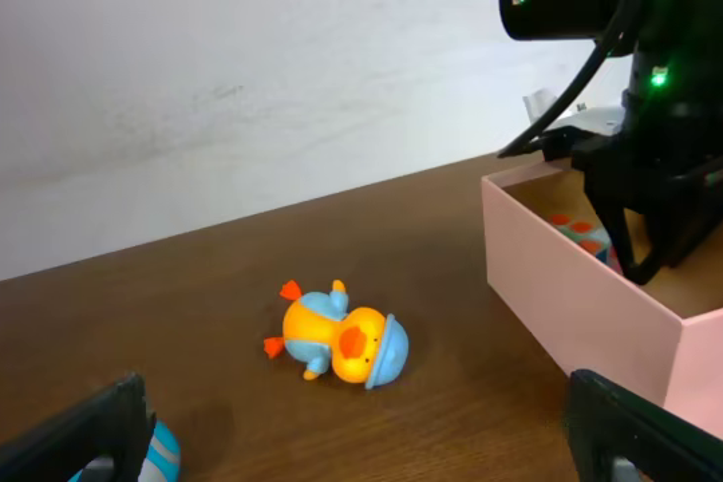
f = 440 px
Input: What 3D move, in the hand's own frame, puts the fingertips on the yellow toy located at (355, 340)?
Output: Left 4 mm; down 115 mm; forward 162 mm.
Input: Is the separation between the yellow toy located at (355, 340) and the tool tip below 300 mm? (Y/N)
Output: Y.
